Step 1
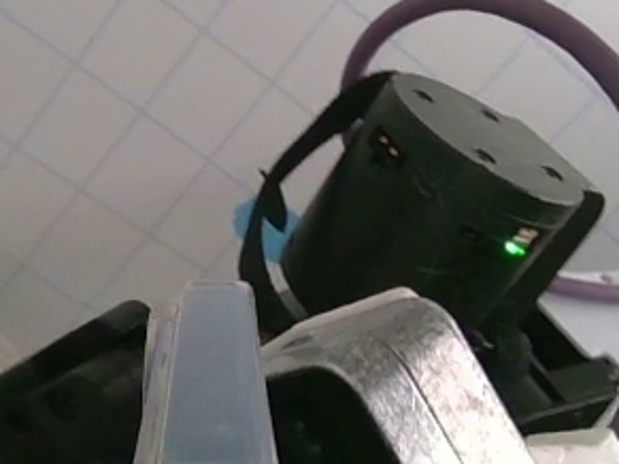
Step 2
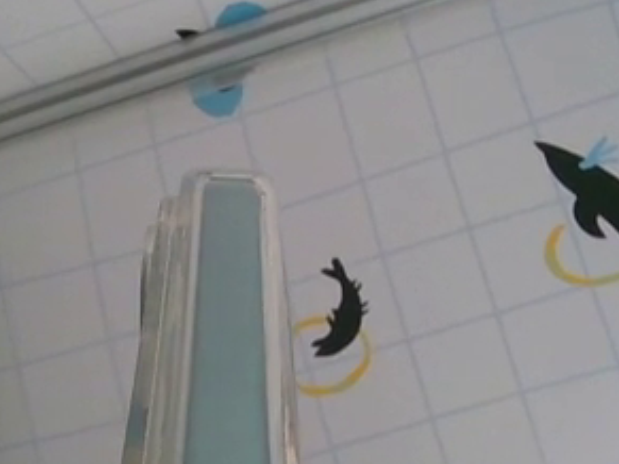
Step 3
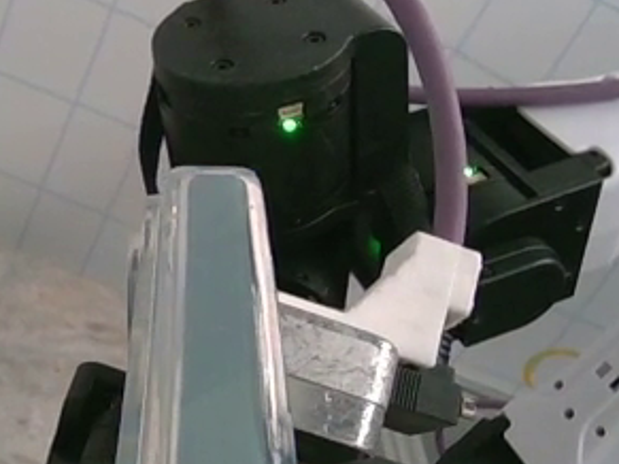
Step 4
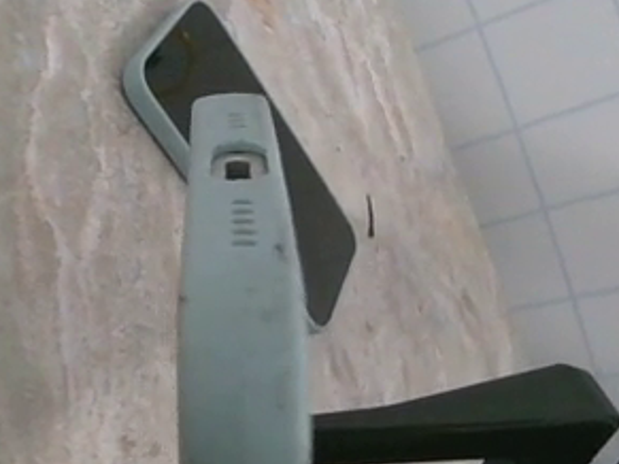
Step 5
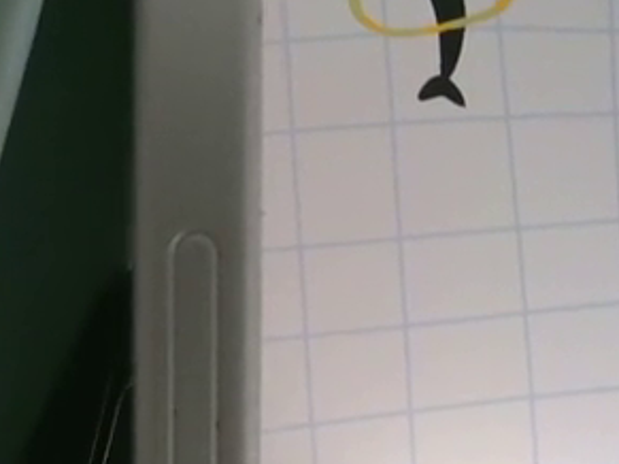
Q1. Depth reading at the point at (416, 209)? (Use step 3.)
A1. 10.5 inches.

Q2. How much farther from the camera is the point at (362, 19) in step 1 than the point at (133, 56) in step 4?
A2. 13.6 inches.

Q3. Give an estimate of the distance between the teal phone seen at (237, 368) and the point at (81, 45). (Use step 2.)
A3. 27.0 inches.

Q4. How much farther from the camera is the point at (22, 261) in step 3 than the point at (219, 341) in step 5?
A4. 23.5 inches.

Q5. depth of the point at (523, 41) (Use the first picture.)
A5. 27.4 inches.

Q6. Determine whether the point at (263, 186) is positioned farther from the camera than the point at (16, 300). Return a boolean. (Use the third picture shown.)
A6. False

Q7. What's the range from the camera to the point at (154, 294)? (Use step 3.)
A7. 3.4 inches.

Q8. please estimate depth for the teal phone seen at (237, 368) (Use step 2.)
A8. 3.1 inches.

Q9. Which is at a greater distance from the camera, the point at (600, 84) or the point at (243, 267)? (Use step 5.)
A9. The point at (600, 84).

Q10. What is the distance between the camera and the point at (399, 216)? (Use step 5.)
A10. 25.6 inches.

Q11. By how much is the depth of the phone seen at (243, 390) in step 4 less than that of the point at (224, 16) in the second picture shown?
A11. 26.2 inches.

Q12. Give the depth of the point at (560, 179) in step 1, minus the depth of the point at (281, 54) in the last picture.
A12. -15.8 inches.

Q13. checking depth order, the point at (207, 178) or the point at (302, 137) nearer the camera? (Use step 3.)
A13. The point at (207, 178).

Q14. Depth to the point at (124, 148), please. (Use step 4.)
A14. 12.4 inches.

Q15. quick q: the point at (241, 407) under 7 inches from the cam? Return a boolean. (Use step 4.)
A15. True

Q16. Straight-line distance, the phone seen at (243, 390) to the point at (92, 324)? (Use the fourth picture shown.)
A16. 8.4 inches.

